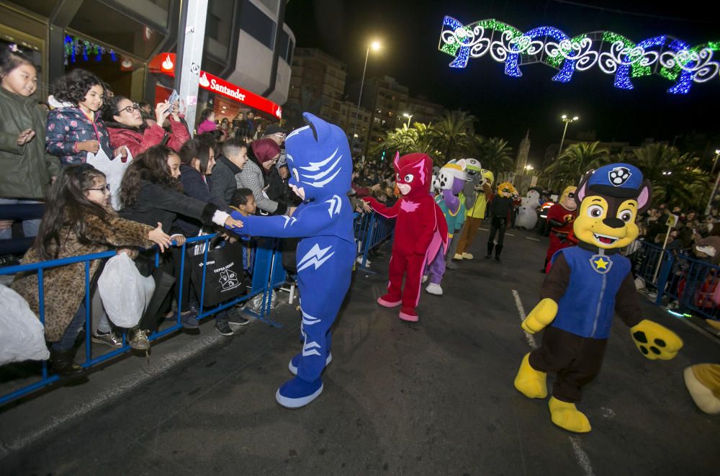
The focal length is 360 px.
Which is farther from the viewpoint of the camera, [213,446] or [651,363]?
[651,363]

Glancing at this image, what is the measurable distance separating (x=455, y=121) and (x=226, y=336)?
24149mm

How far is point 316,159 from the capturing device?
2.59m

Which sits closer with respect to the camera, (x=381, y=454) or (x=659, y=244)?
(x=381, y=454)

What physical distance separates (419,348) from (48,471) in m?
3.26

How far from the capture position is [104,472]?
2020 mm

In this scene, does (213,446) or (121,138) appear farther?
(121,138)

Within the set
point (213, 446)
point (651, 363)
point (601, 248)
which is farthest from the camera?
point (651, 363)

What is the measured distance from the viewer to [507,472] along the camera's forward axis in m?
2.53

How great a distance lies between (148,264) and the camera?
2.79 meters

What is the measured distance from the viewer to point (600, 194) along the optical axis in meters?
3.07

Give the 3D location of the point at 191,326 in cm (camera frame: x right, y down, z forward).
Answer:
(-164, 86, 344)

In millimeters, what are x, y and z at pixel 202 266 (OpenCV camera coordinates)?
(-1452, 266, 3277)

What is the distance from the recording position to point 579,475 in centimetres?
263

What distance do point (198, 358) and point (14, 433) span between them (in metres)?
1.26

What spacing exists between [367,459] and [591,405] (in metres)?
2.59

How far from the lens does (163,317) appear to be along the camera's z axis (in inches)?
144

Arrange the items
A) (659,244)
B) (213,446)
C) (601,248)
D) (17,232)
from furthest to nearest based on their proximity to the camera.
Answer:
1. (659,244)
2. (17,232)
3. (601,248)
4. (213,446)

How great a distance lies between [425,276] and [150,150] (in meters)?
5.30

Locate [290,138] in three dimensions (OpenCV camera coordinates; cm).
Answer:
(-51, -73, 261)

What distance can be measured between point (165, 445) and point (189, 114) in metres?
3.75

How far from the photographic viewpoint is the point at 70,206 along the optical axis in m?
2.39

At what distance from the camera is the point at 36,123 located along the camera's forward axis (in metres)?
3.35
